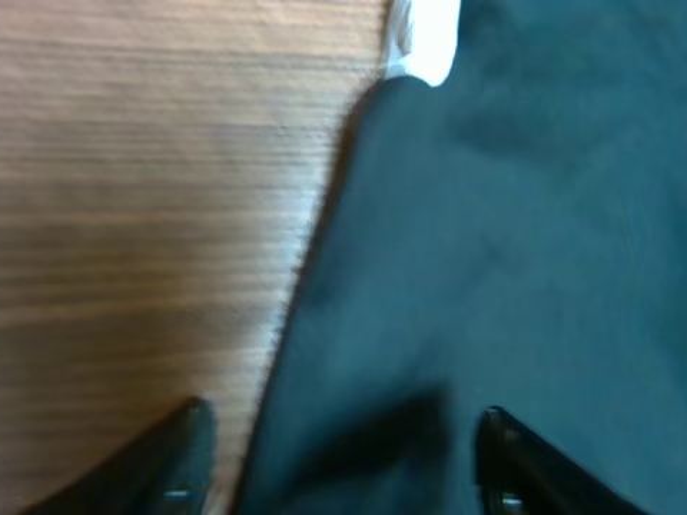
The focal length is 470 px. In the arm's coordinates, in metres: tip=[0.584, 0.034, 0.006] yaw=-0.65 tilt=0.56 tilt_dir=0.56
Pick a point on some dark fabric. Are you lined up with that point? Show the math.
Dark fabric: at (554, 276)
Spot straight below the gripper: (332, 409)
Error right in the image ≈ 0.059 m
Error up in the image ≈ 0.031 m
Image right, in the arm's axes = (cos(yaw), sin(yaw)) = (cos(-0.65), sin(-0.65)) = (0.796, -0.605)
Image up, in the arm's axes = (-sin(yaw), cos(yaw)) = (0.605, 0.796)
Move = error right × image right + error up × image up = 0.059 × (0.796, -0.605) + 0.031 × (0.605, 0.796) = (0.066, -0.011) m
New position = tip + move = (0.584, 0.034) + (0.066, -0.011) = (0.650, 0.023) m
Length of the move = √(0.066² + (-0.011)²) = 0.067 m
Lined up (within 0.02 m)? 0.067 ≥ 0.02, so no
